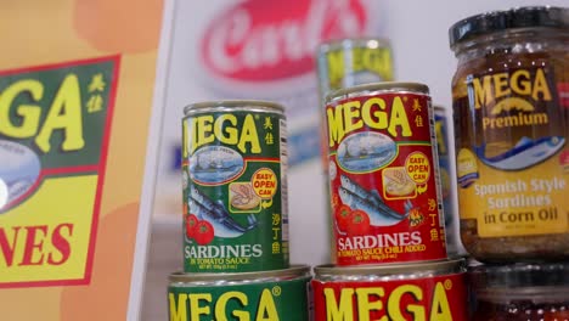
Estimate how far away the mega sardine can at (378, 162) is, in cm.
40.5
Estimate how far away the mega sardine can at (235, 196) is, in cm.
42.3
